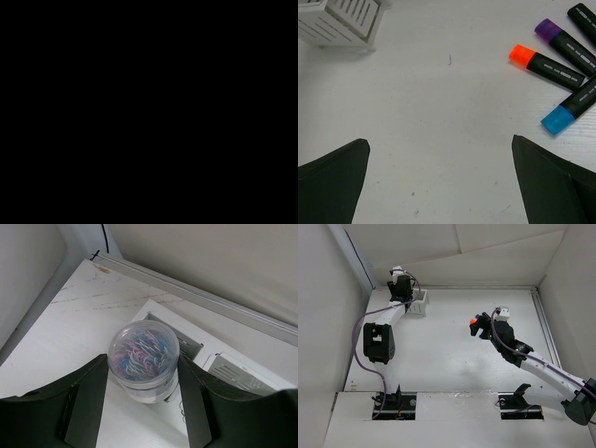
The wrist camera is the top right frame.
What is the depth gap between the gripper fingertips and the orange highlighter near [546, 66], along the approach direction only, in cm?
Still 18.2 cm.
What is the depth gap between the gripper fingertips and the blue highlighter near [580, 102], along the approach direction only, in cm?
Still 12.5 cm.
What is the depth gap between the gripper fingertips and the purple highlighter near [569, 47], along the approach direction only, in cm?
Still 19.8 cm.
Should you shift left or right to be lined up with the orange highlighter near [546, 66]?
The answer is right.
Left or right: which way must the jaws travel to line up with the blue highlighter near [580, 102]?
It's right for the blue highlighter near [580, 102].
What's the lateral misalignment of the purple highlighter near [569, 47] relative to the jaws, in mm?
That's 168 mm to the right.
